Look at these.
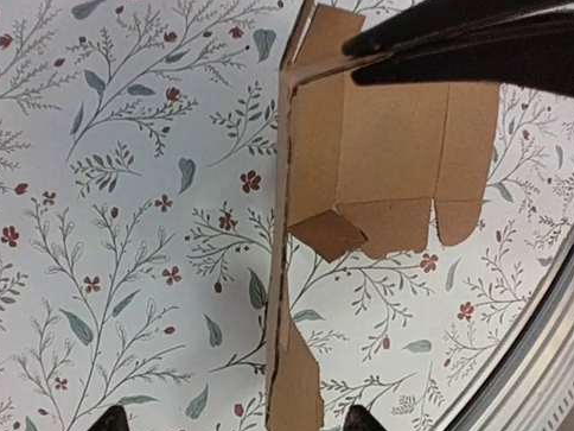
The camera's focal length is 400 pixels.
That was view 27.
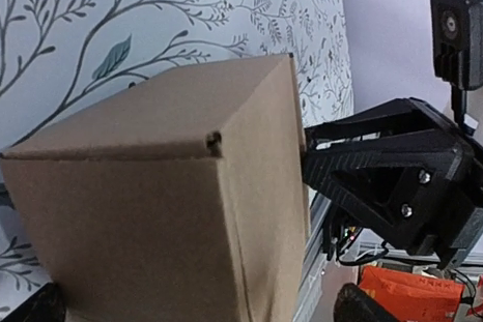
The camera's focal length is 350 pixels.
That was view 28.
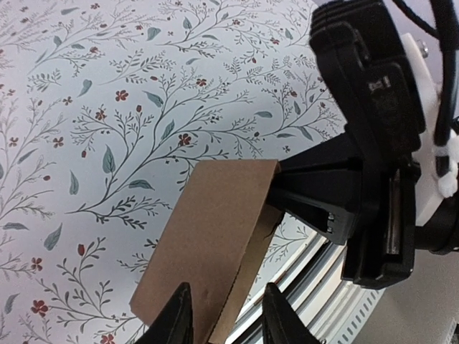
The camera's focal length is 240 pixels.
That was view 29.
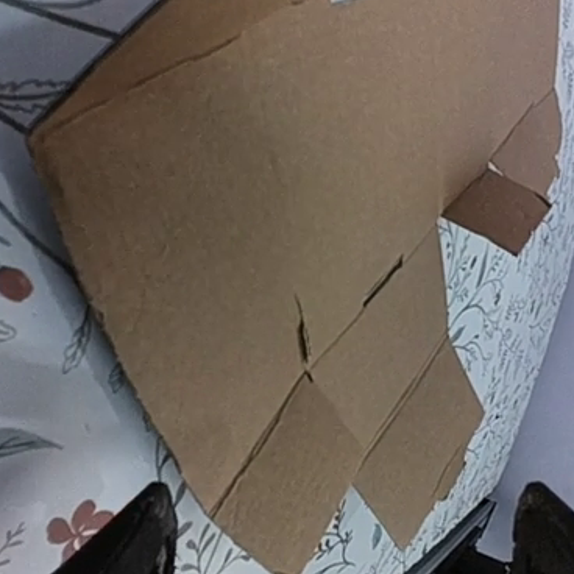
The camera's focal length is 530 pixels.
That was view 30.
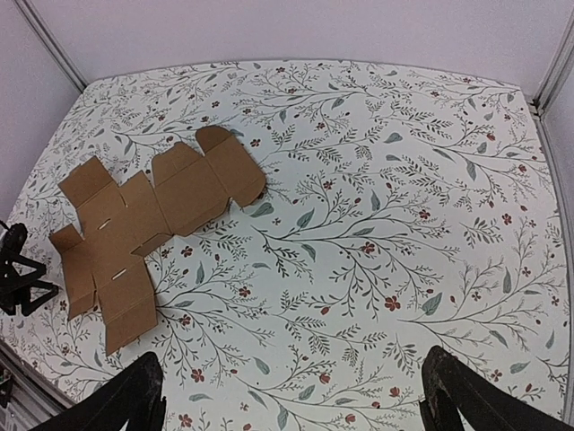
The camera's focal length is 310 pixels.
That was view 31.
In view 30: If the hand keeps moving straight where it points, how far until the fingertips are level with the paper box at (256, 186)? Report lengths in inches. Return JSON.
{"value_in": 2.3}
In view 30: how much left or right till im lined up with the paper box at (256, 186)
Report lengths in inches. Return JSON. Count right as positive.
{"right_in": -0.9}
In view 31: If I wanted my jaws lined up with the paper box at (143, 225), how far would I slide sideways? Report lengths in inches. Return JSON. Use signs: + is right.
{"right_in": -8.8}
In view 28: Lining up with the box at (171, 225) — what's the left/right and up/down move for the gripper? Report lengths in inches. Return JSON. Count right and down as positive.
{"right_in": -0.2, "down_in": -1.5}
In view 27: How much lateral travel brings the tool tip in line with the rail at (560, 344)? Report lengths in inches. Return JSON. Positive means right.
{"right_in": 14.0}
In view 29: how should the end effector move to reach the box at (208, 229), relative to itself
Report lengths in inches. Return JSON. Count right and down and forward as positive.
{"right_in": -0.4, "down_in": -0.3, "forward_in": 1.3}
